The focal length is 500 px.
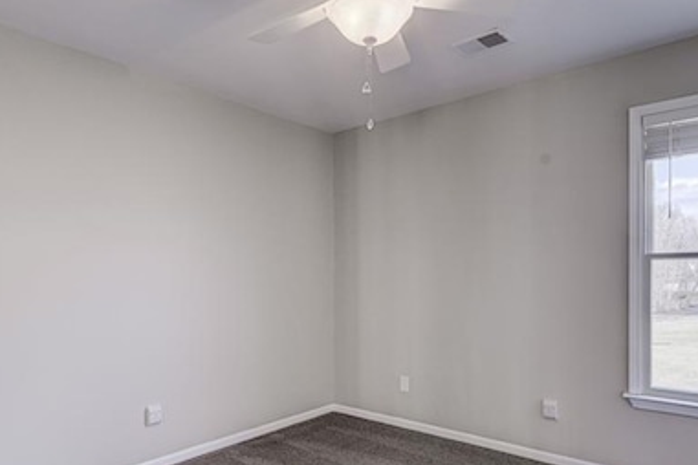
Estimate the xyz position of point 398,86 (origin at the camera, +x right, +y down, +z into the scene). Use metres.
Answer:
(0.34, -0.97, 3.56)

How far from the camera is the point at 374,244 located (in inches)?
167

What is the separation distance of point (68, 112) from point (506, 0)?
2.38 m

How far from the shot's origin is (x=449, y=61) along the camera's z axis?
3.16 metres

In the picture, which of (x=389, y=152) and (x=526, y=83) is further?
(x=389, y=152)

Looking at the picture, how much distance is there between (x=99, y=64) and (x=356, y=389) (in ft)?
10.0

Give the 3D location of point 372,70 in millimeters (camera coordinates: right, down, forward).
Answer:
(148, -990, 3260)

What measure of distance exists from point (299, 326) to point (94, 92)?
225cm

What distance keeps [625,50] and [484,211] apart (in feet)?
4.09

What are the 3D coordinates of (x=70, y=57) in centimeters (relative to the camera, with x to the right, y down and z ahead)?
(-158, -97, 297)

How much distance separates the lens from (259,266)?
3.90 m

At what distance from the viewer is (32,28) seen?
276 cm

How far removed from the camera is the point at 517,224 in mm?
3439

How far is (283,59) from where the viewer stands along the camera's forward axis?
3.11 meters

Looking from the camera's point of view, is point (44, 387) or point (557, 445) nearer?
point (44, 387)

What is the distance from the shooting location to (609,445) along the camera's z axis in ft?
9.62

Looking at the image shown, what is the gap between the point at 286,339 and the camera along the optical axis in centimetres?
406

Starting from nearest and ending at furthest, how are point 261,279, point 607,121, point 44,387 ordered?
point 44,387, point 607,121, point 261,279

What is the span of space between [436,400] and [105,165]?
2.82 meters

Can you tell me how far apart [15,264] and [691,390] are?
3742 mm

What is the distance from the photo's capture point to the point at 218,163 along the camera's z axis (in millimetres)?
3685

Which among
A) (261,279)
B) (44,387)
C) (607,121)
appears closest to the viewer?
(44,387)
